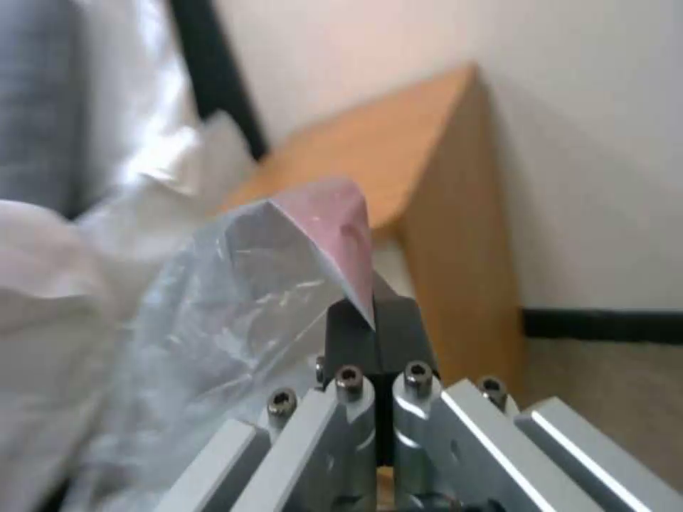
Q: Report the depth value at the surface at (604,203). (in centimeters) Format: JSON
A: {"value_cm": 52.9}
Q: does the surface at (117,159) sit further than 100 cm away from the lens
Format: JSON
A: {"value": false}
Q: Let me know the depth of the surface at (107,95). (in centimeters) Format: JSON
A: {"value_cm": 60.9}
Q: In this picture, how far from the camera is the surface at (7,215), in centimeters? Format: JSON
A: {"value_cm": 35.7}
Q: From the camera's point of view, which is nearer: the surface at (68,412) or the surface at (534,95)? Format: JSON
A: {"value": "surface at (68,412)"}
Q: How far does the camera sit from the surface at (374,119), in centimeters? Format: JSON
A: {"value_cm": 53.5}
